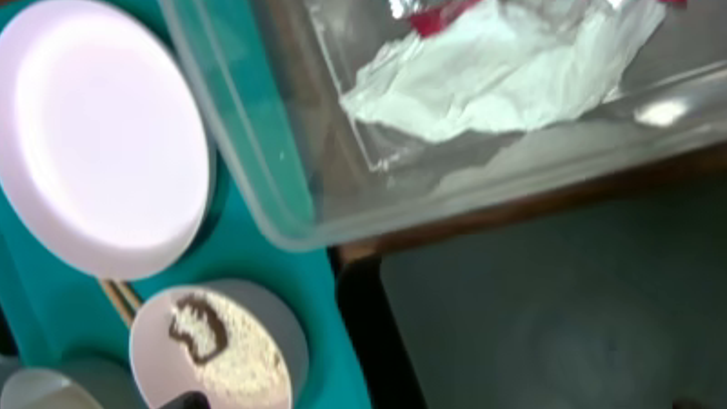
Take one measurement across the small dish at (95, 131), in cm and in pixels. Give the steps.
Actual size: about 19.0 cm
Edge pixels: (29, 5), (161, 269)
Apparent size = sqrt((161 - 29)^2 + (269 - 5)^2) = 295 px
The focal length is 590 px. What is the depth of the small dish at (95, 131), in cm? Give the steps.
Distance from the camera = focal length * actual size / apparent size = 590 * 19.0 / 295 = 38.0 cm
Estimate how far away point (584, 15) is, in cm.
26.8
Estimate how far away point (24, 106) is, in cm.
41.3
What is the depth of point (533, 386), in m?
0.356
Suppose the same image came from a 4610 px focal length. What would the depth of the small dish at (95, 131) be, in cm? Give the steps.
Distance from the camera = focal length * actual size / apparent size = 4610 * 19.0 / 295 = 296.9 cm
